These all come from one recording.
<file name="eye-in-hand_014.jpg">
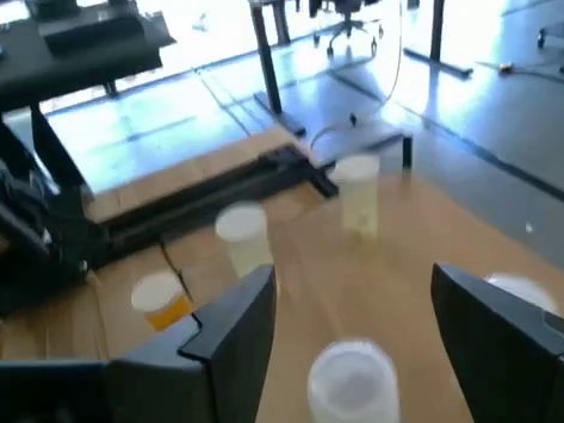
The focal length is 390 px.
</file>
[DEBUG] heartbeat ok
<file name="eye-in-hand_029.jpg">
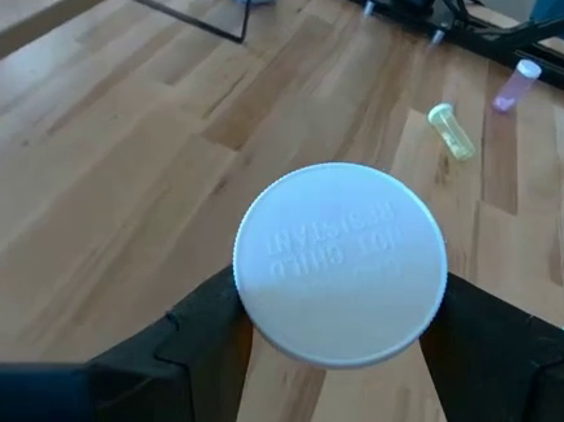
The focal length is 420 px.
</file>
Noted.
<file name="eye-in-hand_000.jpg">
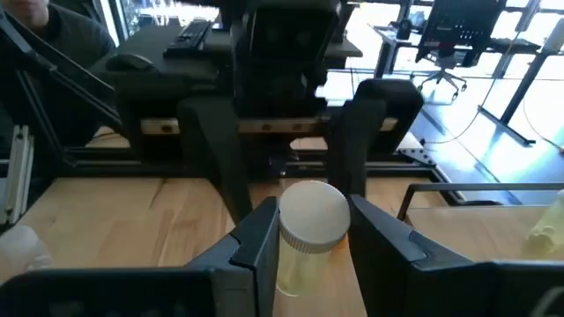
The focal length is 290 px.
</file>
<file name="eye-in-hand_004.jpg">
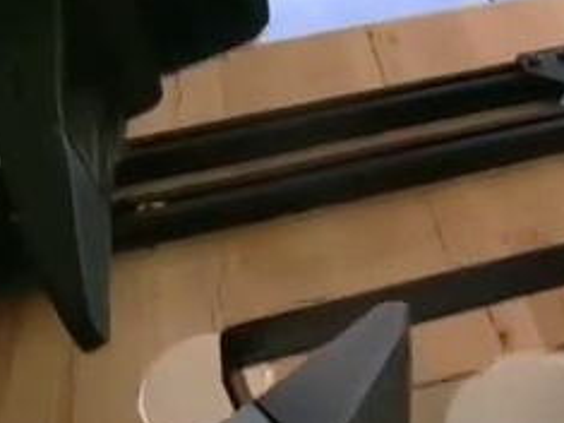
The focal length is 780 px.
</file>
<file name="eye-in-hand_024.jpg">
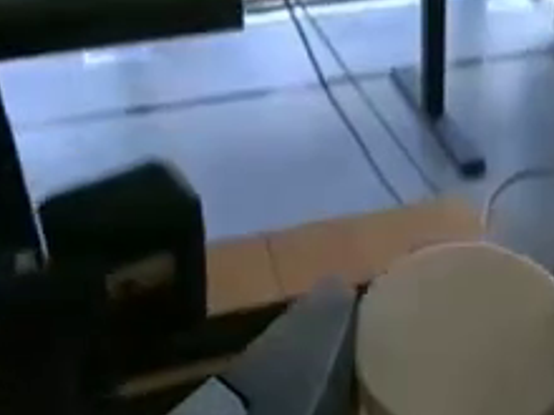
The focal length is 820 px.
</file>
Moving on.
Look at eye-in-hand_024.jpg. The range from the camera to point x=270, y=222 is 2.28 m.
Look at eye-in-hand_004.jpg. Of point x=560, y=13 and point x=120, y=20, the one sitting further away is point x=560, y=13.
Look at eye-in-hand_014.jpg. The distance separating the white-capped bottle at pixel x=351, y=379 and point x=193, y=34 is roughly 3.88 m.
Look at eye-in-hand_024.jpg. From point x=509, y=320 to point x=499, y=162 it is 2.46 m.
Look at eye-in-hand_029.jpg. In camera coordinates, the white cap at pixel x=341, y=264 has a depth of 0.09 m.
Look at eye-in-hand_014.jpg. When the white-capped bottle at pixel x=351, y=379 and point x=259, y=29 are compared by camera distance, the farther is point x=259, y=29.
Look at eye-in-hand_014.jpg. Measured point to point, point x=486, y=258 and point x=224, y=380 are 0.22 m apart.
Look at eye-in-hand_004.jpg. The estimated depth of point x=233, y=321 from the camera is 0.40 m.
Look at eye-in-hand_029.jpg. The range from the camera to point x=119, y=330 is 0.26 m.
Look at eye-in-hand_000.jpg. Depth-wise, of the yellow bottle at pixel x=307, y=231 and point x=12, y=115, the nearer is the yellow bottle at pixel x=307, y=231.
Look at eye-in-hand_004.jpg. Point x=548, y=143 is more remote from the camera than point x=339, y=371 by 0.35 m.
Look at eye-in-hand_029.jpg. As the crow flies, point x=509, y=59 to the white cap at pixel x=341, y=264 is 0.63 m.
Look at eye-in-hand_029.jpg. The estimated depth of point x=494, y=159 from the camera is 0.45 m.
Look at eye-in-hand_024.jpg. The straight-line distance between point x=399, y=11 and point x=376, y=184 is 1.44 m.
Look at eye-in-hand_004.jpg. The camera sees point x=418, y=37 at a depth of 0.56 m.
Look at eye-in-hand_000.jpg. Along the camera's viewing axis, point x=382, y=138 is 0.19 m out.
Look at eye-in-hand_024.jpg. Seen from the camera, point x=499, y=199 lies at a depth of 2.28 m.
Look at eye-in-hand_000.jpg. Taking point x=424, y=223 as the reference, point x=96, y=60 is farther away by 0.77 m.
